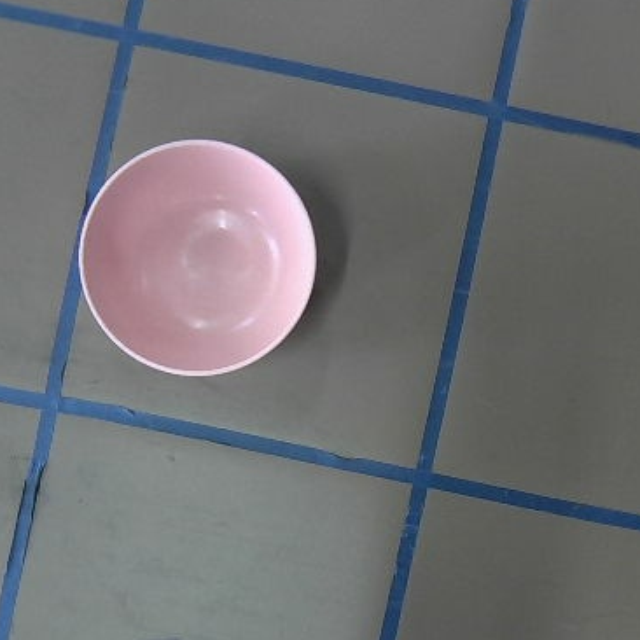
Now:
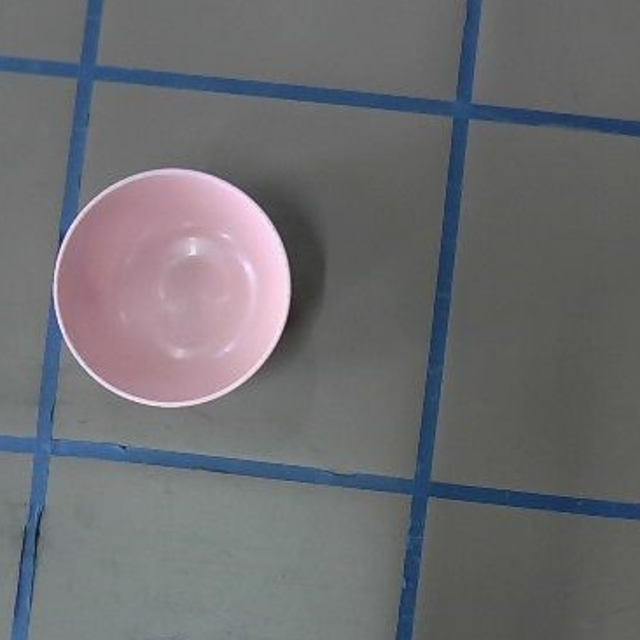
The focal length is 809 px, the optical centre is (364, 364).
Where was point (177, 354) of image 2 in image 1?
[194, 324]
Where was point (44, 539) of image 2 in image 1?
[43, 494]
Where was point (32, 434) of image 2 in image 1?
[41, 390]
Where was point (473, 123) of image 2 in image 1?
[506, 125]
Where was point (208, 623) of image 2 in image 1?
[200, 592]
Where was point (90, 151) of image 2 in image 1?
[125, 114]
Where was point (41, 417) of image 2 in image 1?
[51, 373]
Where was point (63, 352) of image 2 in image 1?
[80, 311]
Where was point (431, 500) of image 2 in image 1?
[429, 491]
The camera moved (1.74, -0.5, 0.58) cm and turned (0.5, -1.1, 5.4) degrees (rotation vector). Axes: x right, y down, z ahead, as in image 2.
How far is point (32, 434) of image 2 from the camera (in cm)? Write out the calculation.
Match in image 1: (41, 390)
Lens distortion: small
Corrected for the turn = (41, 390) rotated by (-0.5, 1.1, -5.4) degrees = (63, 426)
Disparity in x = 63 - 32 = 31 px
Pixels from centre = 63 - 364 = -301 px
Depth = (focal length * move right - pixels from centre * move ahead) / disparity = (809 * 1.74 - (-301) * 0.58) / 31 = (1407.66 - (-174.58)) / 31 = 1582.24 / 31 = 51.0 cm
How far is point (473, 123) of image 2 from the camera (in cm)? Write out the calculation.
Match in image 1: (506, 125)
Lens distortion: small
Corrected for the turn = (506, 125) rotated by (-0.5, 1.1, -5.4) degrees = (499, 119)
Disparity in x = 499 - 473 = 26 px
Pixels from centre = 499 - 364 = 135 px
Depth = (focal length * move right - pixels from centre * move ahead) / disparity = (809 * 1.74 - 135 * 0.58) / 26 = (1407.66 - 78.3) / 26 = 1329.36 / 26 = 51.1 cm
